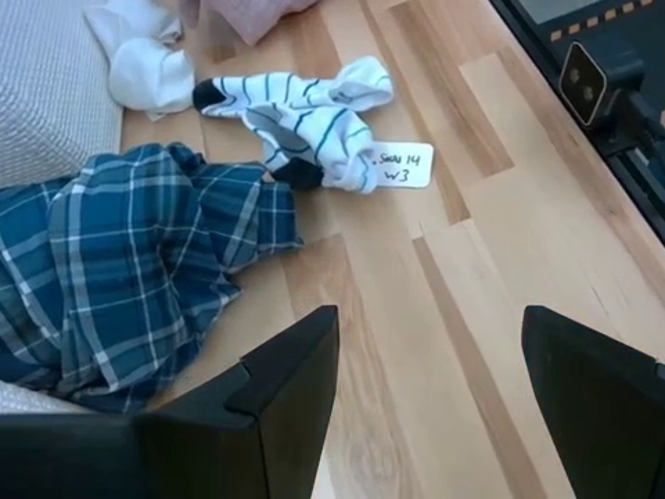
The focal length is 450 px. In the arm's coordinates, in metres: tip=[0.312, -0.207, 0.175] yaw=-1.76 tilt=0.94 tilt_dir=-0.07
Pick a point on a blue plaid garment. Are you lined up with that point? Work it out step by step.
Blue plaid garment: pixel (87, 289)
Spot straight below the gripper: (458, 451)
Error right in the image ≈ -0.175 m
Error up in the image ≈ 0.064 m
Image right, in the arm's axes = (cos(yaw), sin(yaw)) = (cos(-1.76), sin(-1.76)) = (-0.188, -0.982)
Image up, in the arm's axes = (-sin(yaw), cos(yaw)) = (0.982, -0.188)
Move = error right × image right + error up × image up = -0.175 × (-0.188, -0.982) + 0.064 × (0.982, -0.188) = (0.096, 0.160) m
Target = tip + move = (0.312, -0.207) + (0.096, 0.160) = (0.408, -0.047) m
Distance to move = √(0.096² + 0.160²) = 0.187 m
Lined up (within 0.02 m)? 0.187 ≥ 0.02, so no
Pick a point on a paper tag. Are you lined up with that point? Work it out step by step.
Paper tag: pixel (402, 158)
Spot straight below the gripper: (458, 451)
Error right in the image ≈ -0.023 m
Error up in the image ≈ 0.198 m
Image right, in the arm's axes = (cos(yaw), sin(yaw)) = (cos(-1.76), sin(-1.76)) = (-0.188, -0.982)
Image up, in the arm's axes = (-sin(yaw), cos(yaw)) = (0.982, -0.188)
Move = error right × image right + error up × image up = -0.023 × (-0.188, -0.982) + 0.198 × (0.982, -0.188) = (0.199, -0.015) m
Target = tip + move = (0.312, -0.207) + (0.199, -0.015) = (0.511, -0.222) m
Distance to move = √(0.199² + (-0.015)²) = 0.200 m
Lined up (within 0.02 m)? 0.200 ≥ 0.02, so no
